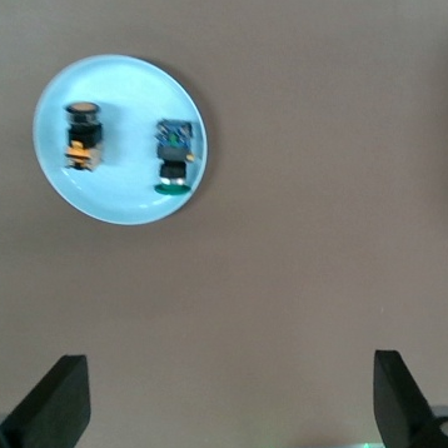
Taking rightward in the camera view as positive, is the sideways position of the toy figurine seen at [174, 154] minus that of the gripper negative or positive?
negative

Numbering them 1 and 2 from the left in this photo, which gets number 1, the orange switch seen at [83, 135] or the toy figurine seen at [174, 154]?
the orange switch

